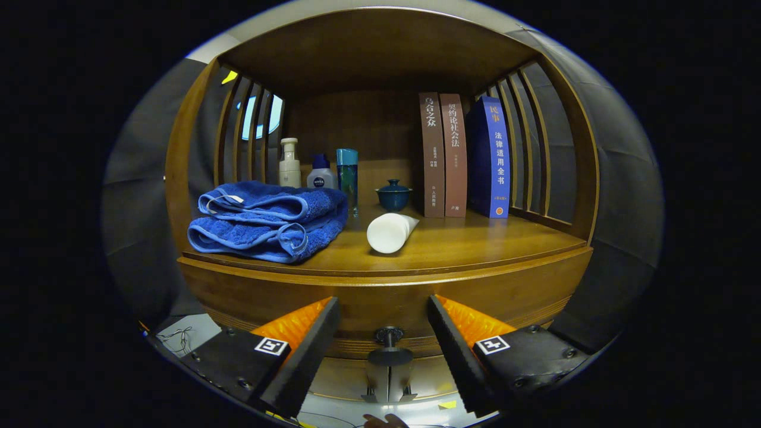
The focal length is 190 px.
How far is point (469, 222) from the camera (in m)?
0.284
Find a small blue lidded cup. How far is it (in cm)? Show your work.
Position in the image: (393, 194)
Edges: (381, 205), (406, 186)
Size in the image = √((406 − 381)² + (205 − 186)²) = 31 px
True size ≈ 6.2 cm
Distance from the camera = focal length × true size ÷ size in the image = 190 × 6.2 ÷ 31 = 38.0 cm
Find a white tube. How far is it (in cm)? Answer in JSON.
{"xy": [389, 232], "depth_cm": 17.2}
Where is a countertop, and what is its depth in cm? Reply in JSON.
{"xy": [464, 244], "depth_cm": 19.3}
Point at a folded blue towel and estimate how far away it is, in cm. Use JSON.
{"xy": [267, 220], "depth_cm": 15.6}
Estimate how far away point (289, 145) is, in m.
0.322
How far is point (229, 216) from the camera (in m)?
0.156
